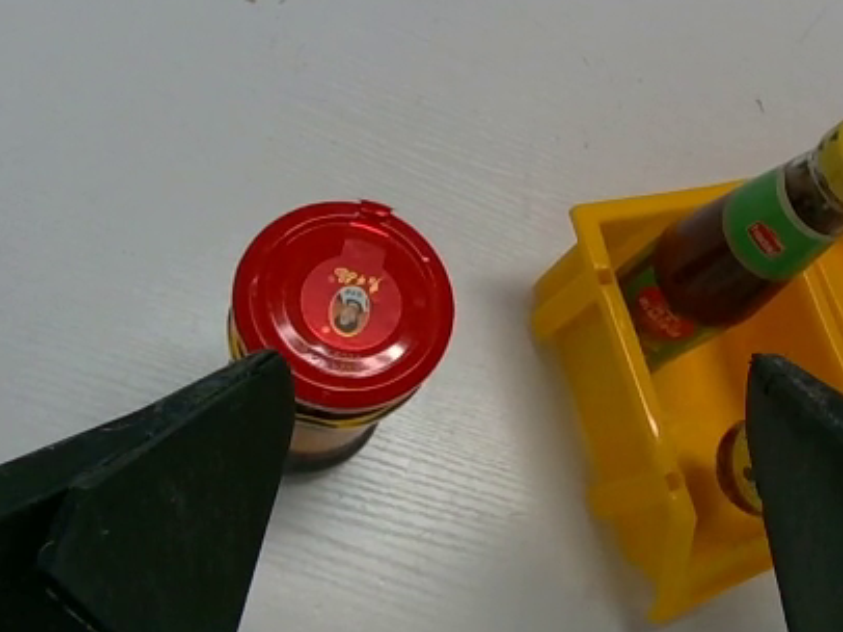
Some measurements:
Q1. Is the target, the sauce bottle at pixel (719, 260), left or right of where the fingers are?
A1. right

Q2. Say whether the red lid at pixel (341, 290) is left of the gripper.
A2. yep

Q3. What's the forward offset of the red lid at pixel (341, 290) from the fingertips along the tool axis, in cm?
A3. about 6.9cm

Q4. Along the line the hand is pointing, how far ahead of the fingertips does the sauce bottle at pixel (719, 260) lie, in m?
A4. about 0.126m

